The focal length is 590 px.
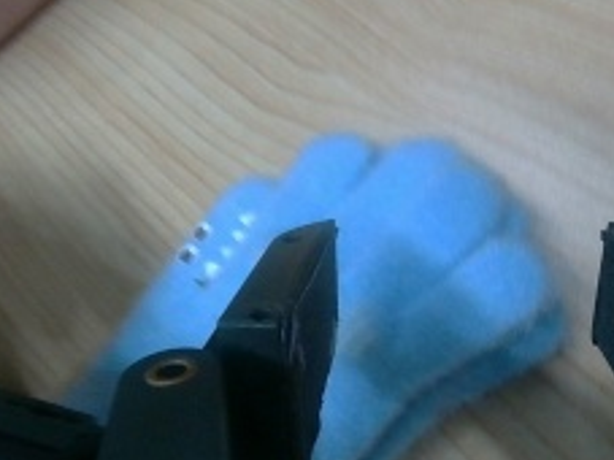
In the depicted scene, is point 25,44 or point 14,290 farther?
point 25,44

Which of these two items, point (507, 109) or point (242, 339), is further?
point (507, 109)

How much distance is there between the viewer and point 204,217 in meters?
0.179

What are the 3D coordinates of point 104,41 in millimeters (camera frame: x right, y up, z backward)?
(-75, 71, -241)

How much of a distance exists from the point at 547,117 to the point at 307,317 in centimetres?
9.8

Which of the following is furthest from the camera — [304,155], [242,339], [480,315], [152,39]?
[152,39]

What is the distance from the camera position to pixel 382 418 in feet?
0.315

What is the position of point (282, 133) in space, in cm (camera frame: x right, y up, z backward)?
(-0.6, 2.9, -18.0)

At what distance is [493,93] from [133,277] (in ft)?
0.375

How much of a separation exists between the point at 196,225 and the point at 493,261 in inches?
3.94

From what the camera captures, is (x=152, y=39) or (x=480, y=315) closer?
(x=480, y=315)

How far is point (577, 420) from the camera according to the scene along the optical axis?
0.111 metres

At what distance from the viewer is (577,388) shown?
4.47 inches

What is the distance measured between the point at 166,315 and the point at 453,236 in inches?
3.06

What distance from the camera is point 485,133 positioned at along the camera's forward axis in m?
0.150

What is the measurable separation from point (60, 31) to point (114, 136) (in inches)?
2.88

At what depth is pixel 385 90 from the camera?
171mm

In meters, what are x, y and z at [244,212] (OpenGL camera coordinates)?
(-0.015, 0.005, -0.159)

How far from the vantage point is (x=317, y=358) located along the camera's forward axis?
0.086 m

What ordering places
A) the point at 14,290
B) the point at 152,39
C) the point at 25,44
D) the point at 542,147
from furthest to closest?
the point at 25,44 → the point at 152,39 → the point at 14,290 → the point at 542,147

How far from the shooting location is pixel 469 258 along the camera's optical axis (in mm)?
106

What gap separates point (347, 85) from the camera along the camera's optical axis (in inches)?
7.02

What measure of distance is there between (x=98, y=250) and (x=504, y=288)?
5.23 inches
